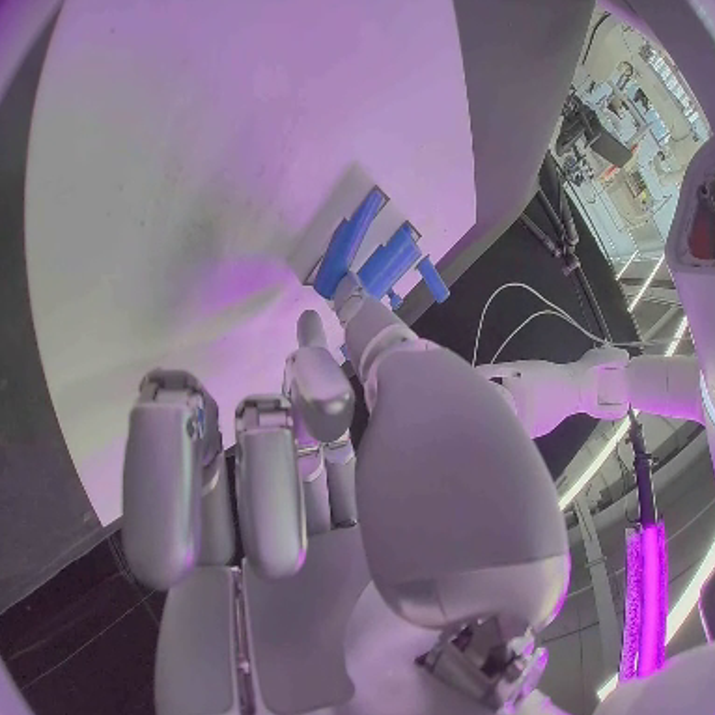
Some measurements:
(1) Which is at less depth: the point at (224,269) or the point at (241,312)?
Solution: point at (224,269)
(2) What distance is the point at (475,126) from the camera at, in m? Digits only.
Solution: 0.126
(3) Can you tell how far the point at (456,245) is from the camera, in m? Digits only.
Solution: 0.334
(4) How far does the camera sit from the point at (346,105), in m? Digits only.
Solution: 0.072
(5) At what distance from the camera does the point at (294,230) appear, in m? Digits only.
Solution: 0.104
(6) depth from camera for the point at (221,308)
[m] Digits only.
Solution: 0.107
